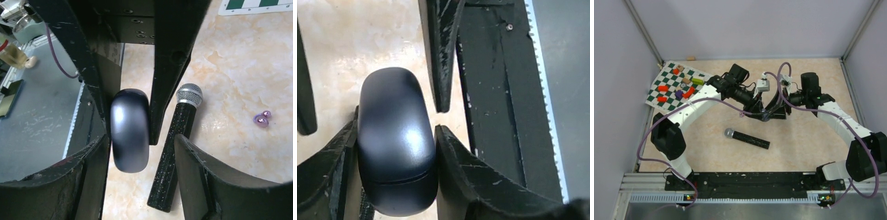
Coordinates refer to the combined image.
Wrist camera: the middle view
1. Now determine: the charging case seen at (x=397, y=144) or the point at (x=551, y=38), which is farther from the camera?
That's the point at (x=551, y=38).
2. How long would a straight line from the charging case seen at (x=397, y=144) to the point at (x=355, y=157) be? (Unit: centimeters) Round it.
Estimated: 2 cm.
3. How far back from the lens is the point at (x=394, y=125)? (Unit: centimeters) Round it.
About 11 cm.
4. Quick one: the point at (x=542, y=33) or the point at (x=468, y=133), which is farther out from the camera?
I'd go with the point at (x=542, y=33).
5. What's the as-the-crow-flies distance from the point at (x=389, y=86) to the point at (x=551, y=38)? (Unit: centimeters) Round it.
My estimate is 42 cm.
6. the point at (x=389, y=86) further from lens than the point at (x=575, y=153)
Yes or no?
No.
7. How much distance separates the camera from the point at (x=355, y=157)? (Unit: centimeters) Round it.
It's about 11 cm away.
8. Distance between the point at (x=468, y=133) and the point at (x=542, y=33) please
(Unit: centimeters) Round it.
About 19 cm apart.
